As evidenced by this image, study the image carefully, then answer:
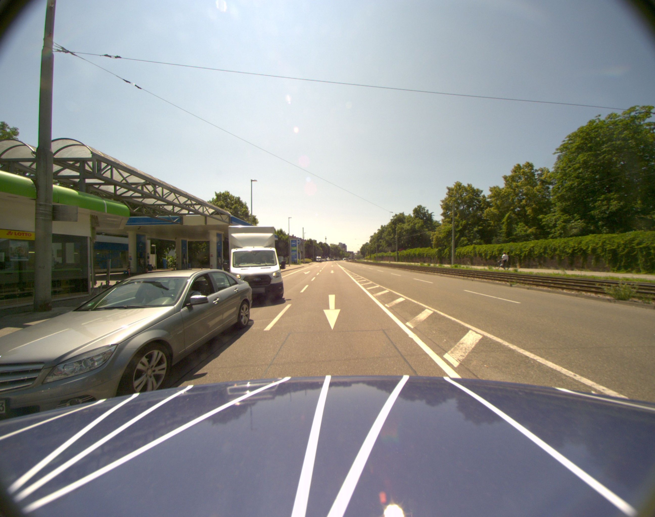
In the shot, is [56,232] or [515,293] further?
[515,293]

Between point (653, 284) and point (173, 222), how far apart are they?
31075mm

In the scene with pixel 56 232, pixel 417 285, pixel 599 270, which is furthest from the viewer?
pixel 599 270

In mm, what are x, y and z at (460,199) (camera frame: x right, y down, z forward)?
(23895, -11196, 41608)

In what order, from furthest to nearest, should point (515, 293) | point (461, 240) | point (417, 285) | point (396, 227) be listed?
point (396, 227) → point (461, 240) → point (417, 285) → point (515, 293)

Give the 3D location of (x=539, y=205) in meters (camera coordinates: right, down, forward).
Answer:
(28.51, -7.55, 31.06)

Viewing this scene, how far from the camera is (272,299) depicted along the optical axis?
9.98m

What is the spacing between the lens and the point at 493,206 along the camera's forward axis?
38884mm

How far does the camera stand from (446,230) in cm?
4040

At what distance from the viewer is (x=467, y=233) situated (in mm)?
38791

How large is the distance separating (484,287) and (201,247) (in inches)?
2228

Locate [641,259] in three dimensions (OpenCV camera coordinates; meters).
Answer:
(21.34, -0.08, 15.69)

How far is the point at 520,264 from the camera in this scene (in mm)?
25828

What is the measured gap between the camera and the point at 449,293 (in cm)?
1019

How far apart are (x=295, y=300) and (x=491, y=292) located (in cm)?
873

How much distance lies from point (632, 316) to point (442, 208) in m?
44.5

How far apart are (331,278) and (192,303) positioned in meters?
15.1

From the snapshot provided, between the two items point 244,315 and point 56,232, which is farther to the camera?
point 56,232

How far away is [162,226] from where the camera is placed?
21184 millimetres

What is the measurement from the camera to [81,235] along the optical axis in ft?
29.5

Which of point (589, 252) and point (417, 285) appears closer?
point (417, 285)

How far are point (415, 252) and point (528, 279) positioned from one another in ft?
131

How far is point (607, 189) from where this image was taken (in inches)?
845
